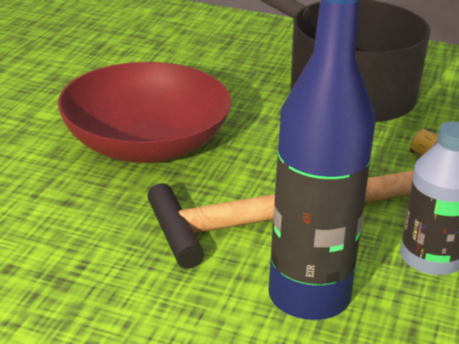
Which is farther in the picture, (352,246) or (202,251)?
(202,251)

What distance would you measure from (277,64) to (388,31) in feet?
0.51

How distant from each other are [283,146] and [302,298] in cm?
14.3

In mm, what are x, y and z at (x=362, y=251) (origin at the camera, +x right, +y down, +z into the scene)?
(130, 77, 849)

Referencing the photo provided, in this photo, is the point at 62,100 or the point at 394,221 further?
the point at 62,100

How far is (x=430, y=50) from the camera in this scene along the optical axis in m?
1.25

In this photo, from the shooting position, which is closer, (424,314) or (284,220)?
(284,220)

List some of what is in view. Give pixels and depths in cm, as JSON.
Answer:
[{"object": "bowl", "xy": [144, 110], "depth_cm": 105.7}]

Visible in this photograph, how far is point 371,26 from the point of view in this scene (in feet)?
3.83

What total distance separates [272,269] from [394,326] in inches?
4.62

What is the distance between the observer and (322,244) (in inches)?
28.27

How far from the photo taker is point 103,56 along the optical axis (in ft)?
3.95

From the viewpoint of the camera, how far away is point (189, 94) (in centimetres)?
105.5

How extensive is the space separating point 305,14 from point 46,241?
480 mm

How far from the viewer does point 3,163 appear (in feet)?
3.16

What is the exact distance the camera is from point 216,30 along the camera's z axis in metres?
1.29

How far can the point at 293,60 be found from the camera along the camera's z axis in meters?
1.10

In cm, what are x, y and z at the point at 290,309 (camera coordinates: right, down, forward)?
(5.3, 12.1, 76.4)
